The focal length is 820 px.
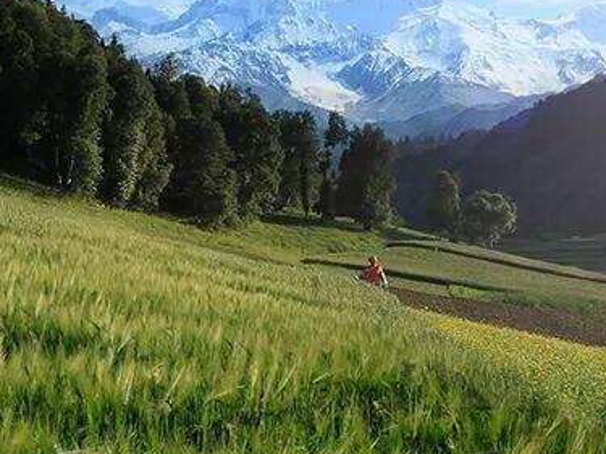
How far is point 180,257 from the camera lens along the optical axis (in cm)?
2379

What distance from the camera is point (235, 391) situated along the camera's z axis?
3.99 metres

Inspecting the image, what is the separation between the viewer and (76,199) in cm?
7268

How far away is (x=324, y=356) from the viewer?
204 inches

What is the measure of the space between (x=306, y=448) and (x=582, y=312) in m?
53.4

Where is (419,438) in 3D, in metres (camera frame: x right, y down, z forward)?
(0.56, 1.02, 3.99)

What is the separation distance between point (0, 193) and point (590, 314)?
41.7 metres

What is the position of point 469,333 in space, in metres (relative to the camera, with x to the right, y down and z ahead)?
(4.97, 3.18, 24.59)

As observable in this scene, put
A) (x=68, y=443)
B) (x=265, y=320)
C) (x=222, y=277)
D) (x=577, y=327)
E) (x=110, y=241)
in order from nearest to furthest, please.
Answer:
(x=68, y=443)
(x=265, y=320)
(x=222, y=277)
(x=110, y=241)
(x=577, y=327)

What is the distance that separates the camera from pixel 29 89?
76479mm

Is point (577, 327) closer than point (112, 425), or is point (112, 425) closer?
point (112, 425)

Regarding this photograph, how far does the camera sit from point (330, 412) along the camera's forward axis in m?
4.01

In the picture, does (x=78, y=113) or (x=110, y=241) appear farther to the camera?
(x=78, y=113)

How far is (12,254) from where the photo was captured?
373 inches

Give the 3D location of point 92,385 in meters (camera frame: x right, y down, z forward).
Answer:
(-0.93, 0.70, 3.70)

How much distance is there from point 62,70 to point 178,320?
247ft

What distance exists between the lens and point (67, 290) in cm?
671

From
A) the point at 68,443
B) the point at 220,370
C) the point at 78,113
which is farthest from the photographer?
the point at 78,113

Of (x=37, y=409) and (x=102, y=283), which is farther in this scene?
(x=102, y=283)

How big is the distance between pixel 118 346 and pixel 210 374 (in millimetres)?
742

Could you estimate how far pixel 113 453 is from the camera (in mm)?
3058

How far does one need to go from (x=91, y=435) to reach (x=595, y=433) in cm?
269

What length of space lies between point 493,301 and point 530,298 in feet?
13.6
